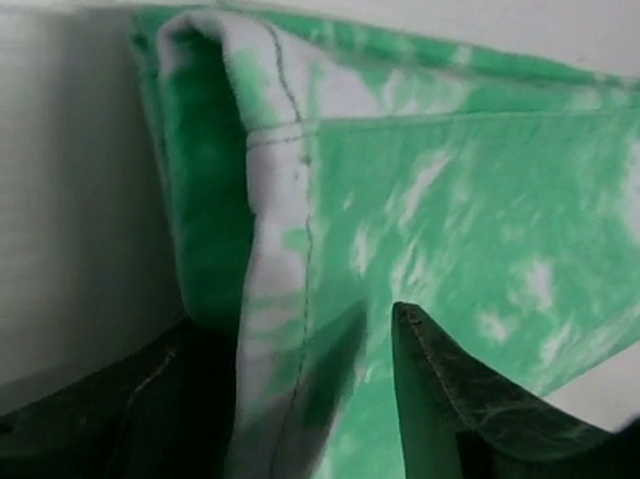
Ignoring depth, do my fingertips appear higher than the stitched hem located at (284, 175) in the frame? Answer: No.
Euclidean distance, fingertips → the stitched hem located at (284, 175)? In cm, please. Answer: 4.7 centimetres.
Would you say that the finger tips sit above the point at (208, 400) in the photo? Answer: Yes.
